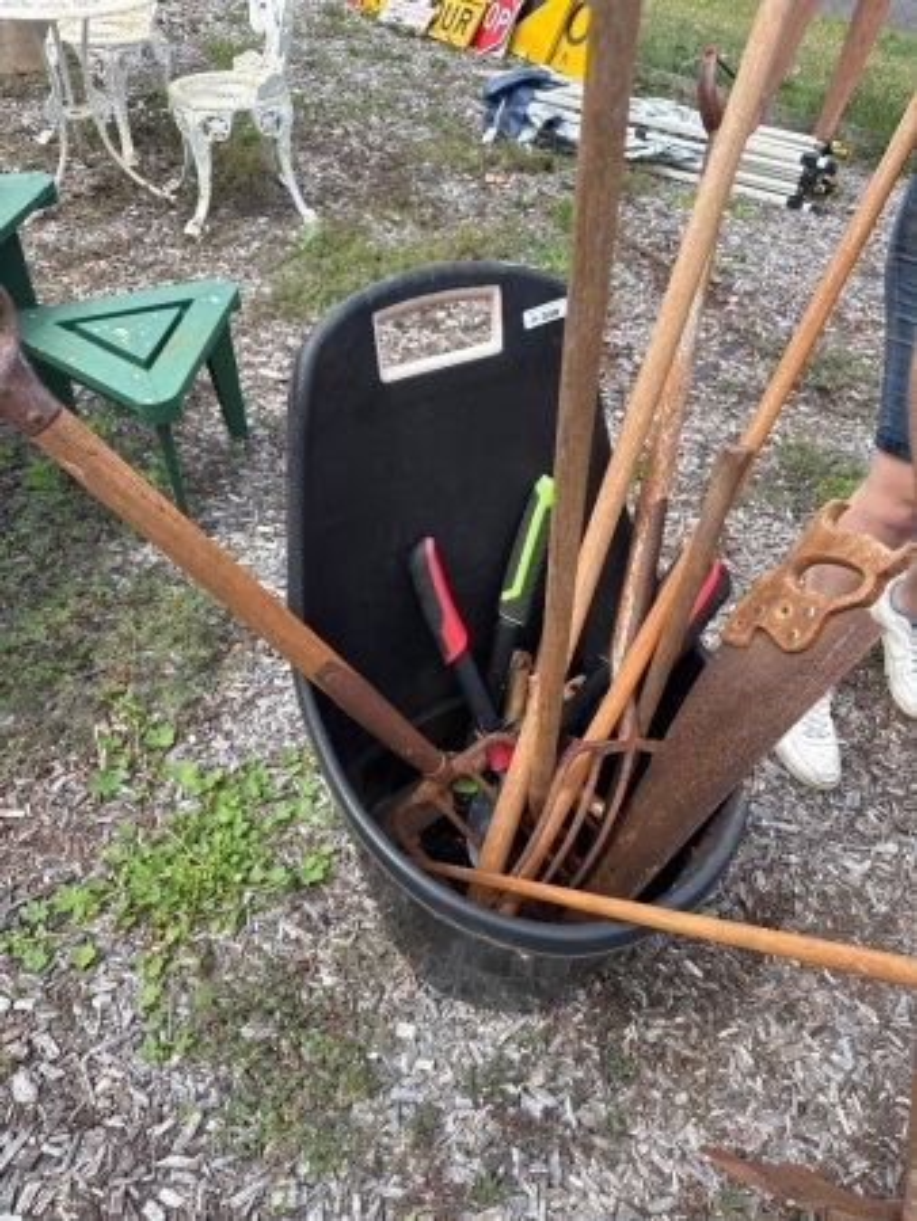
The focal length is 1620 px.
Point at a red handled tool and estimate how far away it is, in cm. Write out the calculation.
Pixel: (454, 644)
Edge pixels: (416, 544), (503, 771)
Span in the image = √((503 - 416)² + (771 - 544)²) = 243 px
Real span ≈ 25.3 cm
Distance = focal length · real span / span in the image = 1620 · 25.3 / 243 = 168.7 cm
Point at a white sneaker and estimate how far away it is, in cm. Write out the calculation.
Pixel: (812, 747)
Edge pixels: (812, 788), (823, 695)
Span in the image = √((823 - 812)² + (788 - 695)²) = 94 px
Real span ≈ 11.6 cm
Distance = focal length · real span / span in the image = 1620 · 11.6 / 94 = 199.9 cm
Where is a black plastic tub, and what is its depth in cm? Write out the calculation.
Pixel: (375, 622)
Edge pixels: (402, 275), (505, 1002)
Span in the image = √((505 - 402)² + (1002 - 275)²) = 734 px
Real span ≈ 73.8 cm
Distance = focal length · real span / span in the image = 1620 · 73.8 / 734 = 162.9 cm
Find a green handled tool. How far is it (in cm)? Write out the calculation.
Pixel: (519, 584)
Edge pixels: (492, 701), (546, 476)
Span in the image = √((546 - 492)² + (701 - 476)²) = 231 px
Real span ≈ 24.7 cm
Distance = focal length · real span / span in the image = 1620 · 24.7 / 231 = 173.2 cm
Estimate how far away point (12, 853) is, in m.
1.913
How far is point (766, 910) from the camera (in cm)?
189.4
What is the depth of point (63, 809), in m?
1.960
